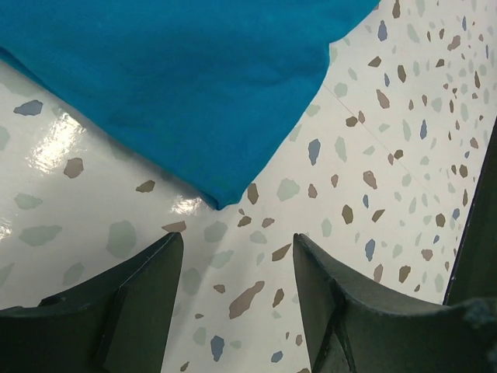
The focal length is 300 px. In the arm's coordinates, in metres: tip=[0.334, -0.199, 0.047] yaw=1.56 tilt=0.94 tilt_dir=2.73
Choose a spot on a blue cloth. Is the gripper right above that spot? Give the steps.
Blue cloth: at (200, 85)
Going straight down, the gripper lands at: (207, 229)
Offset right in the image ≈ -0.007 m
Offset up in the image ≈ 0.083 m
Image right, in the arm's axes = (cos(yaw), sin(yaw)) = (cos(1.56), sin(1.56)) = (0.011, 1.000)
Image up, in the arm's axes = (-sin(yaw), cos(yaw)) = (-1.000, 0.011)
Move = offset right · image right + offset up · image up = -0.007 · (0.011, 1.000) + 0.083 · (-1.000, 0.011) = (-0.083, -0.006) m
Goal = tip + move = (0.334, -0.199) + (-0.083, -0.006) = (0.251, -0.205) m
Length of the move = √((-0.083)² + (-0.006)²) = 0.083 m
Lined up (within 0.02 m)? 0.083 ≥ 0.02, so no
